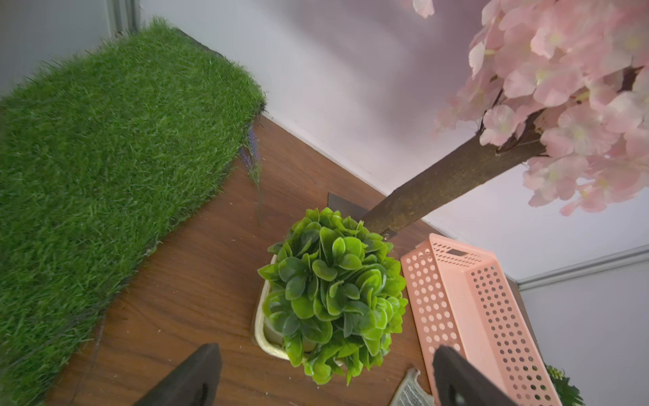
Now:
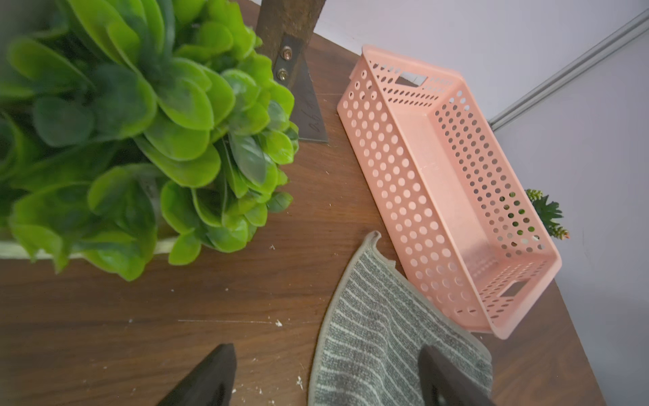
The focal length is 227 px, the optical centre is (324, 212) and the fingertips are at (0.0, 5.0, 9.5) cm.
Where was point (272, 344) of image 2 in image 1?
out of view
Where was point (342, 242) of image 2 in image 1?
[392, 371]
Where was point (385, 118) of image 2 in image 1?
[436, 278]
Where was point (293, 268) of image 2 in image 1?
[358, 384]
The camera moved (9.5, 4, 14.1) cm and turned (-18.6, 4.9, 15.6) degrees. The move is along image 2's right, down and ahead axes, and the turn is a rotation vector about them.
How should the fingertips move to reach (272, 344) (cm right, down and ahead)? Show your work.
Same point in image 1: out of view, so can't triangulate
Depth by eye ≈ 20.5 cm
Right of the camera ≈ -4.6 cm
Down from the camera ≈ 11.2 cm
From the fingertips = (right, down, depth) - fingertips = (-4.6, 11.2, 20.5) - (0.0, 5.0, 9.5) = (-4.6, 6.2, 11.0) cm
Between the fingers? no
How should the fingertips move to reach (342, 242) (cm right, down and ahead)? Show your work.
Same point in image 1: (392, 371)
Lens distortion: small
Without the rotation = (392, 371) rotated by (18.6, -4.9, -15.6) degrees = (388, 260)
Shift in x = 388 - 342 = 46 px
Pixels from centre = 388 - 324 = 64 px
Depth = (focal length × move right - pixels from centre × move ahead) / shift = (227 × 9.5 - 64 × 14.1) / 46 = (2156.5 - 902.4) / 46 = 1254.1 / 46 = 27.3 cm
Right of the camera = (x - centre x) × depth / focal length = (342 - 324) × 27.3 / 227 = 2.2 cm
Down from the camera = (y - centre y) × depth / focal length = (242 - 212) × 27.3 / 227 = 3.6 cm
From the fingertips = (right, down, depth) - fingertips = (2.2, 3.6, 27.3) - (0.0, 5.0, 9.5) = (2.2, -1.4, 17.8) cm
Between the fingers? no
